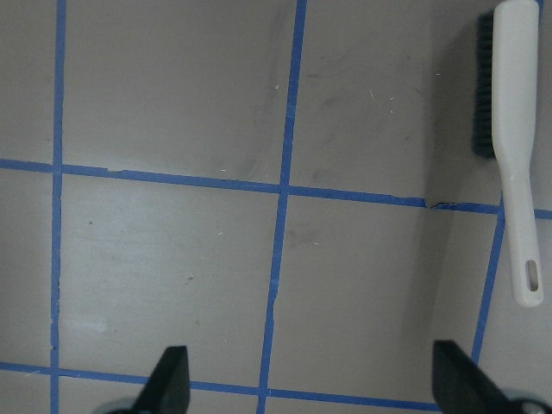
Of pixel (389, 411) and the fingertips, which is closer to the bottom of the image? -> Pixel (389, 411) is closer to the bottom edge than the fingertips.
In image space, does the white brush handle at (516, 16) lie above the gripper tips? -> Yes.
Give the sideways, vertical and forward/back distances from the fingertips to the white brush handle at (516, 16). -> It needs 20.0 cm right, 20.9 cm up and 21.2 cm forward.
